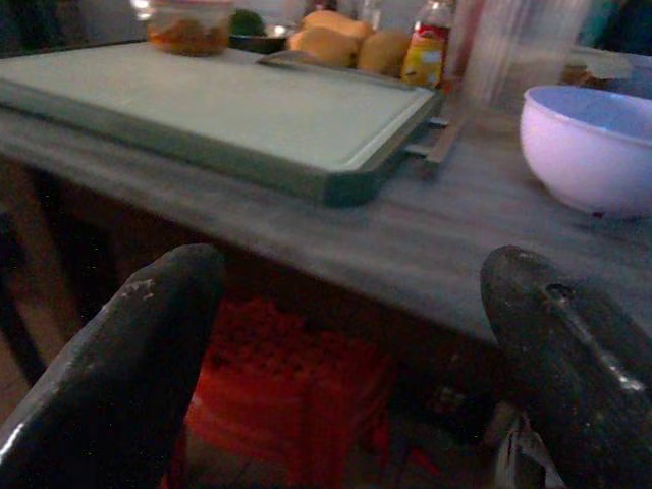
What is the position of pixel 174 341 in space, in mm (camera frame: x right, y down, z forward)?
(-27, 17, 71)

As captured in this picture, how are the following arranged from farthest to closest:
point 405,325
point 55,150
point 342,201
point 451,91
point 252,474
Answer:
1. point 252,474
2. point 451,91
3. point 55,150
4. point 342,201
5. point 405,325

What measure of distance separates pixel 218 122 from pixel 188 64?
192 millimetres

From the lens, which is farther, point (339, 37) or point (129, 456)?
point (339, 37)

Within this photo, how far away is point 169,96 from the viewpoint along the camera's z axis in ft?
1.177

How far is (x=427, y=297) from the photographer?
0.213m

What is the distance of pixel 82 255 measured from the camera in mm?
415

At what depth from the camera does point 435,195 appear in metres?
0.296

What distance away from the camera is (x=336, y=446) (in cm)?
50.6

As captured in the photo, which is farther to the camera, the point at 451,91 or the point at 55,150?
the point at 451,91

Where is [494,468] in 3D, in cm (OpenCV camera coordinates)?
(32.5, 44.1, 81.3)

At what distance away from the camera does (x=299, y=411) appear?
1.542 ft

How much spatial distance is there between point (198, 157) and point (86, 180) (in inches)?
3.12

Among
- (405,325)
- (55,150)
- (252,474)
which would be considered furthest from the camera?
(252,474)

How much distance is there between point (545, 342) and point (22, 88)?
417 mm

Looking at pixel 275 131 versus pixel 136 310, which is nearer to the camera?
pixel 136 310

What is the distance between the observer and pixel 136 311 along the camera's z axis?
67 millimetres

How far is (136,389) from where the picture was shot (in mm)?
60

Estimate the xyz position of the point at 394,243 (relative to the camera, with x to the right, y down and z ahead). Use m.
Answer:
(0.038, -0.001, 0.245)

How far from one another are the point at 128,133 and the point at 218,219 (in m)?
0.119

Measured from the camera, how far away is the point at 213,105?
0.349 metres

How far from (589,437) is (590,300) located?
2.2cm

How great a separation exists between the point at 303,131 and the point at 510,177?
0.557 feet
